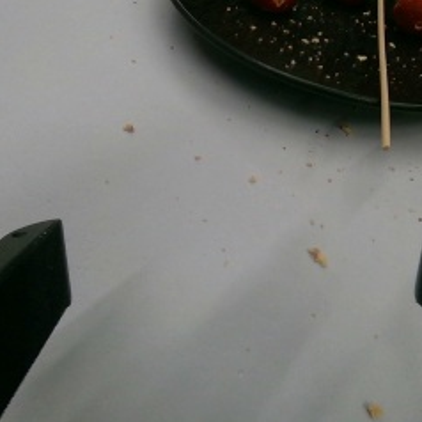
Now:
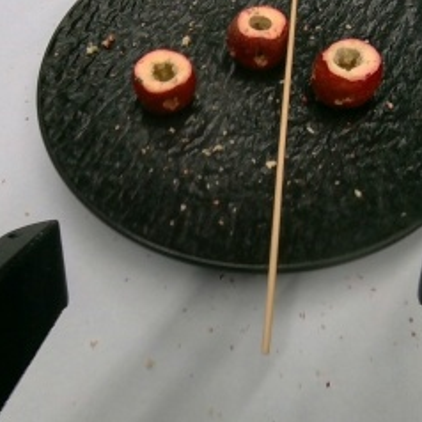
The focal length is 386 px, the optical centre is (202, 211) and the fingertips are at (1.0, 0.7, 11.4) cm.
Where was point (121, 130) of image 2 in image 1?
[232, 11]
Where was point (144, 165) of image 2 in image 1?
[253, 36]
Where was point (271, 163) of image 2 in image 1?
[363, 58]
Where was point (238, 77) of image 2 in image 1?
[328, 5]
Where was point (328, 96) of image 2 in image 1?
[411, 20]
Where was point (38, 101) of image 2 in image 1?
out of view
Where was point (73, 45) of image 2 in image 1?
out of view
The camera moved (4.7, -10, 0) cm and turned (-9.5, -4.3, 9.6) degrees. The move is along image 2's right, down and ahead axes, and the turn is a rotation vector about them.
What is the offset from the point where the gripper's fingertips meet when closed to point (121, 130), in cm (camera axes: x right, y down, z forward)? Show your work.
In image 1: (232, 11)
Lens distortion: small
Without the rotation = (232, 11) rotated by (9.5, 4.3, -9.6) degrees = (223, -85)
Disparity in y = -85 - 130 = -215 px
Pixels from centre = -85 - 211 = -296 px
Depth = (focal length · move down - pixels from centre · move ahead) / disparity = (386 · (-10) - (-296) · 0) / (-215) = (-3860 - 0) / (-215) = -3860 / (-215) = 18.0 cm
Right of the camera = (x - centre x) · depth / focal length = (121 - 202) · 18.0 / 386 = -3.8 cm
Down from the camera = (y - centre y) · depth / focal length = (130 - 211) · 18.0 / 386 = -3.8 cm
From the fingertips = (right, down, depth) - fingertips = (-3.8, -3.8, 18.0) - (1.0, 0.7, 11.4) = (-4.8, -4.5, 6.6) cm
Between the fingers? no
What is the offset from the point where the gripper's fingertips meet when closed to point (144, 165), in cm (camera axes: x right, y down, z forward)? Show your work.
In image 1: (253, 36)
Lens distortion: small
Without the rotation = (253, 36) rotated by (9.5, 4.3, -9.6) degrees = (250, -60)
Disparity in y = -60 - 165 = -225 px
Pixels from centre = -60 - 211 = -271 px
Depth = (focal length · move down - pixels from centre · move ahead) / disparity = (386 · (-10) - (-271) · 0) / (-225) = (-3860 - 0) / (-225) = -3860 / (-225) = 17.2 cm
Right of the camera = (x - centre x) · depth / focal length = (144 - 202) · 17.2 / 386 = -2.6 cm
Down from the camera = (y - centre y) · depth / focal length = (165 - 211) · 17.2 / 386 = -2.0 cm
From the fingertips = (right, down, depth) - fingertips = (-2.6, -2.0, 17.2) - (1.0, 0.7, 11.4) = (-3.6, -2.7, 5.8) cm
Between the fingers? no
